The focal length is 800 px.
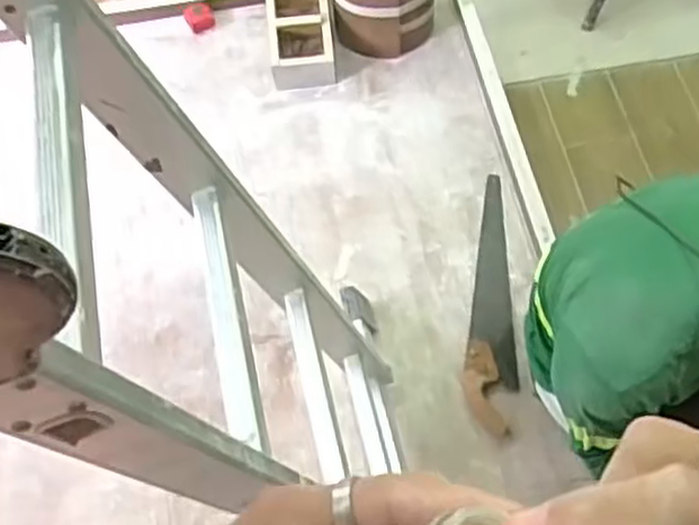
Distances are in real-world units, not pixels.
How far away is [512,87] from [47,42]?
1832 mm

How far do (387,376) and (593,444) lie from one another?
401mm

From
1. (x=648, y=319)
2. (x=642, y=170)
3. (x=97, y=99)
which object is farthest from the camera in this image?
(x=642, y=170)

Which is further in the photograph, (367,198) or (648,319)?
(367,198)

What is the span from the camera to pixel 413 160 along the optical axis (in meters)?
1.69

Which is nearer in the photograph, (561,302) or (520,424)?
(561,302)

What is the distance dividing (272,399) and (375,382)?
183 mm

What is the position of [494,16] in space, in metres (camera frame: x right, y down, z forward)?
(0.405, -0.686, 2.207)

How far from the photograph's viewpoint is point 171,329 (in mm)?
1575

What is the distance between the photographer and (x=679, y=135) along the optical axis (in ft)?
6.71

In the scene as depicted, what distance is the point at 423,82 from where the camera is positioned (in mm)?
1810

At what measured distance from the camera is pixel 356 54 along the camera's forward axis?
1.81 m

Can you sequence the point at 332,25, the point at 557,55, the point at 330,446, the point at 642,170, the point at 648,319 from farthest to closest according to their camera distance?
the point at 557,55
the point at 642,170
the point at 332,25
the point at 330,446
the point at 648,319

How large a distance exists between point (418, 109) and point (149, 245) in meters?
0.65

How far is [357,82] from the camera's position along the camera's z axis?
5.921 feet

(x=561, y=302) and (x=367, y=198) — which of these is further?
(x=367, y=198)

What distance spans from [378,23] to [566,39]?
29.67 inches

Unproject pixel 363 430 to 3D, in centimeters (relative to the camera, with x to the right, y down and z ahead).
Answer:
(2.1, 25.9, 122.8)

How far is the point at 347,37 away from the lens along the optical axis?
1791mm

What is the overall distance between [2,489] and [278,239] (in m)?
0.82

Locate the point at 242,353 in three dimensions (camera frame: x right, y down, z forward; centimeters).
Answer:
(-9.9, 8.4, 74.3)

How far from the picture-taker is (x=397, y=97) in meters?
1.79

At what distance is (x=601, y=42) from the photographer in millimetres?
2255
